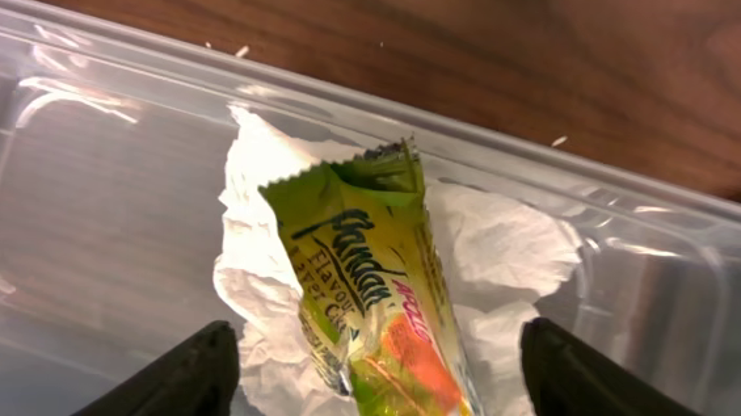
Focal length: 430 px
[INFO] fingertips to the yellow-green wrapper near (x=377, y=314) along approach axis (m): 0.039
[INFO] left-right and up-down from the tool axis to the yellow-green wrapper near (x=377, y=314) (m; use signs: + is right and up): 0.001, -0.027
